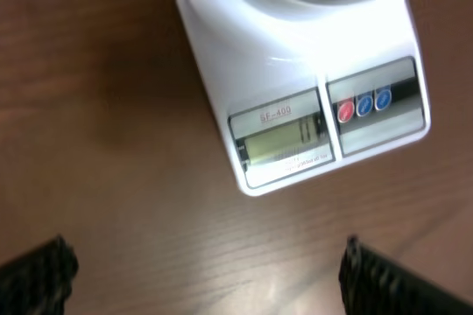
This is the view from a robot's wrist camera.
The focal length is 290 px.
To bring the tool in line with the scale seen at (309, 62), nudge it right.
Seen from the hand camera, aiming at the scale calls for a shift up.
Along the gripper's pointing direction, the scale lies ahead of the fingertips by 135 millimeters.
